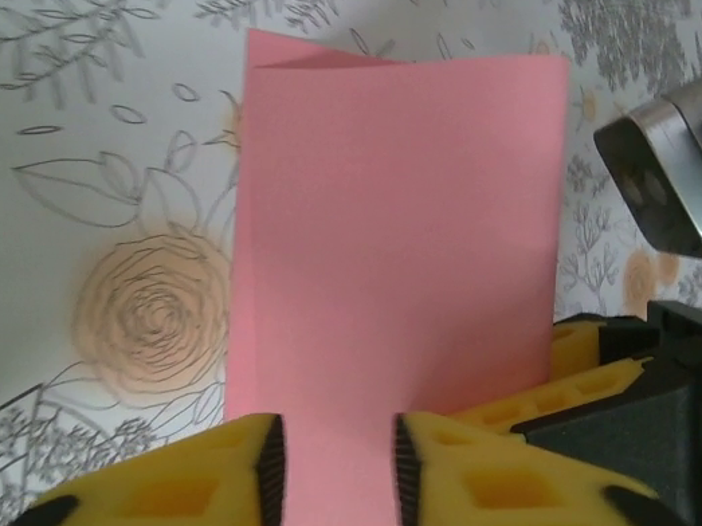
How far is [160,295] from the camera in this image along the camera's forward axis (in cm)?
12.4

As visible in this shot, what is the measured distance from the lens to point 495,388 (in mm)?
148

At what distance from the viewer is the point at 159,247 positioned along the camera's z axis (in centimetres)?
12.4

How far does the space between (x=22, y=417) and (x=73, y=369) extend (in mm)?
13

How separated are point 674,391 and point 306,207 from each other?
0.094 m

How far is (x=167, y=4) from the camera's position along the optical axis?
121 mm

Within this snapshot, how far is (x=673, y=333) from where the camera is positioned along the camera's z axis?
0.157 meters

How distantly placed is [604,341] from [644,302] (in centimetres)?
15.9

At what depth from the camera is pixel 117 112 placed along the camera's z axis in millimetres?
116

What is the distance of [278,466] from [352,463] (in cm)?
6.2

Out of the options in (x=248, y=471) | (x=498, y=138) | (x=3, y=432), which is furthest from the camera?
(x=498, y=138)

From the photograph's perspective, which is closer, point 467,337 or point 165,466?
point 165,466

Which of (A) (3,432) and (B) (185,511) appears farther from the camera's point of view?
(A) (3,432)

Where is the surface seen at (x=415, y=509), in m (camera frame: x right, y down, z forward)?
(0.009, 0.036, 0.078)

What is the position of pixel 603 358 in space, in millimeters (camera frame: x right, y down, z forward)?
(76, 29, 162)

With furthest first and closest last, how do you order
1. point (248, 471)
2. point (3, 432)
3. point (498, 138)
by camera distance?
point (498, 138) > point (3, 432) > point (248, 471)

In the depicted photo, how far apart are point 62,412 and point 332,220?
0.077 meters

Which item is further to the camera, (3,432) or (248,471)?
(3,432)

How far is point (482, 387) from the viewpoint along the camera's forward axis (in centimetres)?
14.7

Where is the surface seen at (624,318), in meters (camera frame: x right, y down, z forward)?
(0.089, 0.018, 0.173)

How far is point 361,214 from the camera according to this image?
0.137 m

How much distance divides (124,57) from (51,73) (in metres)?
0.016

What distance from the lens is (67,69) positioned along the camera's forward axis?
0.109m
